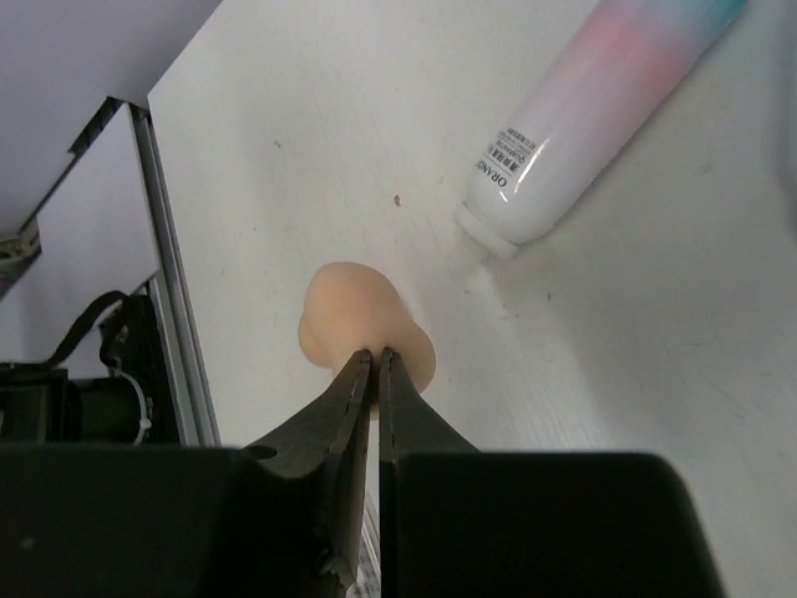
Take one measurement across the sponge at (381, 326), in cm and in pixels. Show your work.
Real size ≈ 4.5 cm
Endpoints: (303, 312), (425, 334)
Size in the image = √((425 − 303)² + (334 − 312)²) = 124 px
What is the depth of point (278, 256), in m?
0.339
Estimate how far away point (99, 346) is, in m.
0.487
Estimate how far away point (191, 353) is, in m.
0.396
